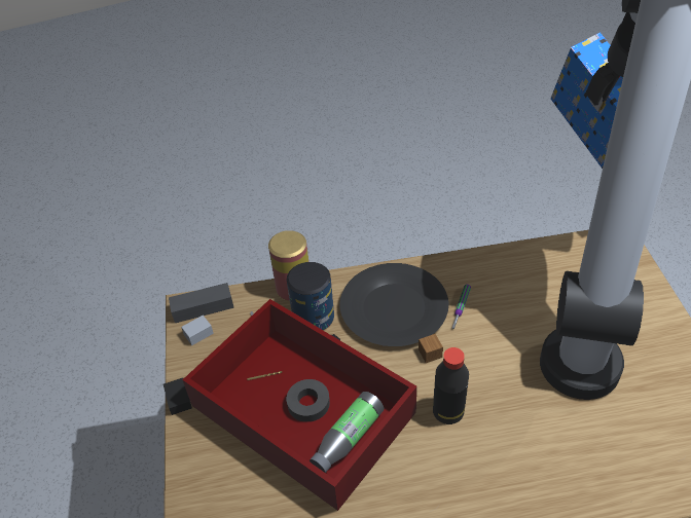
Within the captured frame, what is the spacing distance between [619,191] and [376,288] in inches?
20.43

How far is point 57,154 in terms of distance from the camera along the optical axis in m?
2.673

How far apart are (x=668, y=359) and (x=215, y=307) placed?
788mm

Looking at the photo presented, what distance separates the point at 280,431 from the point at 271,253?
11.81 inches

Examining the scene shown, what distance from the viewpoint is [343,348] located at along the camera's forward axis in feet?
3.770

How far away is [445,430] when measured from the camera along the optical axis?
1121 millimetres

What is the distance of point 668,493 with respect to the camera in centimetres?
102.8

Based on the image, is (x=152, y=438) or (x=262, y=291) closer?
(x=262, y=291)

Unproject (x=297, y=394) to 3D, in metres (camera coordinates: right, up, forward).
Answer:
(-0.076, -0.216, 1.156)

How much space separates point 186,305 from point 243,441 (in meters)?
0.285

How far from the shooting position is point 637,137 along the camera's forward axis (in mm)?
878

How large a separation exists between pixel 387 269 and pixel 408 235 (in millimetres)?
968

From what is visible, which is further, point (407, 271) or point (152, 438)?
point (152, 438)

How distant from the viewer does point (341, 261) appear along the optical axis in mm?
2235

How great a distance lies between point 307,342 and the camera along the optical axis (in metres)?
1.218

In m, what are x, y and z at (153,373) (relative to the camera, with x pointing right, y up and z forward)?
(-0.518, -0.310, 1.981)

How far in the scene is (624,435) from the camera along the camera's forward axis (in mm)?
1097

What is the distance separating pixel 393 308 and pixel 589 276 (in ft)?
1.261

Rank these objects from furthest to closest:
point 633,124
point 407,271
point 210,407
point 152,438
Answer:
point 152,438
point 407,271
point 210,407
point 633,124

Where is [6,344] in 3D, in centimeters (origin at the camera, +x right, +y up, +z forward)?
(-95.0, -24.1, 207.7)

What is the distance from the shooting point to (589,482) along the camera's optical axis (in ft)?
3.437

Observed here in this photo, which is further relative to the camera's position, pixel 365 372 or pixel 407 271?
pixel 407 271

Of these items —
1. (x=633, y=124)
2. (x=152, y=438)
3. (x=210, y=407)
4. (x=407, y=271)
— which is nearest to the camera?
(x=633, y=124)
